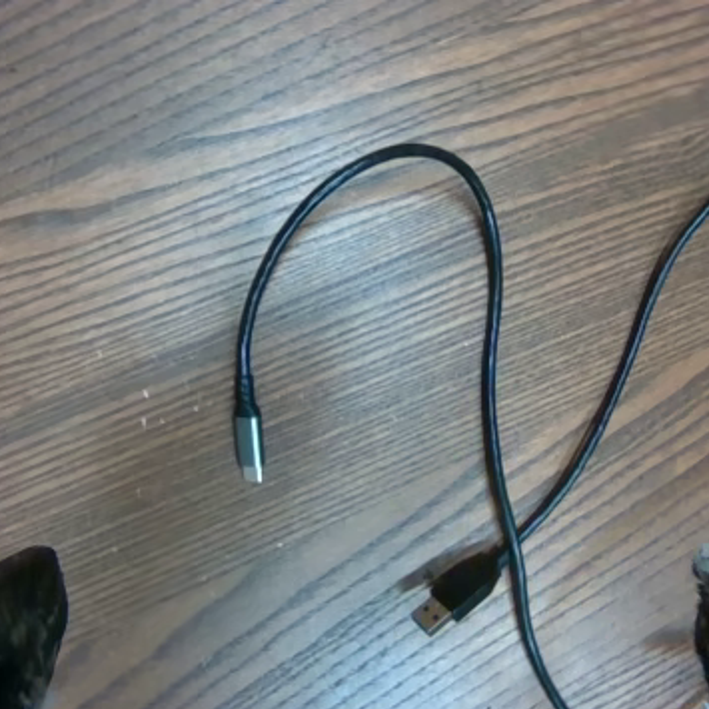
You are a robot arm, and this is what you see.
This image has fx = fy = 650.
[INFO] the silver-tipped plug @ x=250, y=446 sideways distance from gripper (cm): left: 5.5
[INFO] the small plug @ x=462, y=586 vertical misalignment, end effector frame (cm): down: 13.4
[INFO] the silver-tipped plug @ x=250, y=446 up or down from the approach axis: down
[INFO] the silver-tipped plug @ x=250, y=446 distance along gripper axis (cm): 14.4
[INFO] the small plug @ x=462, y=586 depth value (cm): 27.4
